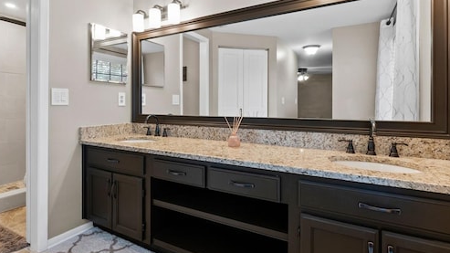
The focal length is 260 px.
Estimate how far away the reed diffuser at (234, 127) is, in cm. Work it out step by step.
Opposite edges: (241, 108), (230, 147)
Physical size ≈ 32.1 cm
Apparent size = √((241 − 230)² + (147 − 108)²) = 41 px
Depth = focal length × physical size / apparent size = 260 × 32.1 / 41 = 203.6 cm
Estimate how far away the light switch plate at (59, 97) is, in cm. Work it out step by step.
Opposite edges: (50, 96), (69, 96)
Physical size ≈ 14.7 cm
Apparent size = 69 − 50 = 19 px
Depth = focal length × physical size / apparent size = 260 × 14.7 / 19 = 201.2 cm
